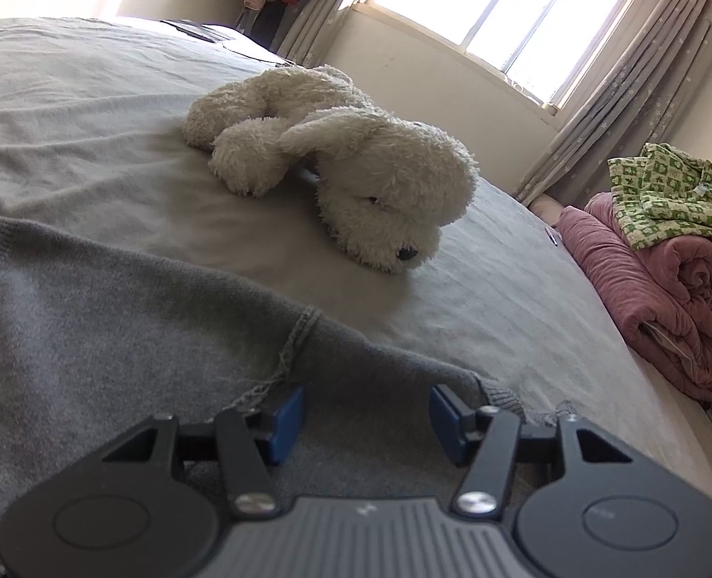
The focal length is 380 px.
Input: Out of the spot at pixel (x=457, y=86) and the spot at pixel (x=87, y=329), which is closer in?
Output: the spot at pixel (x=87, y=329)
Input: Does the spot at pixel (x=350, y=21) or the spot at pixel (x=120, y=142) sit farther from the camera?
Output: the spot at pixel (x=350, y=21)
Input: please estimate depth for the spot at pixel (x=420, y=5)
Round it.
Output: roughly 1.8 metres
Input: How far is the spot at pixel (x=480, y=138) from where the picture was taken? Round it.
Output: roughly 2.0 metres
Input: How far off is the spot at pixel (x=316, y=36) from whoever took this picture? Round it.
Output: roughly 1.8 metres
